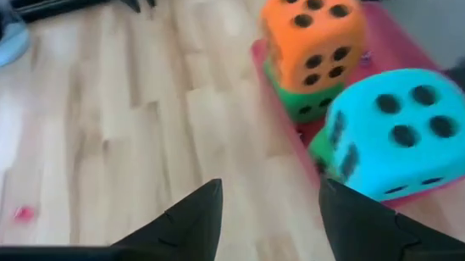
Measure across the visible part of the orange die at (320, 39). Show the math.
True size ≈ 8.8 cm
Edges: (267, 39), (364, 39)
Size in pixels = 364 - 267 = 97 px
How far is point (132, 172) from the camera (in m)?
0.367
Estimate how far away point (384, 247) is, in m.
0.065
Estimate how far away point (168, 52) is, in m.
0.459
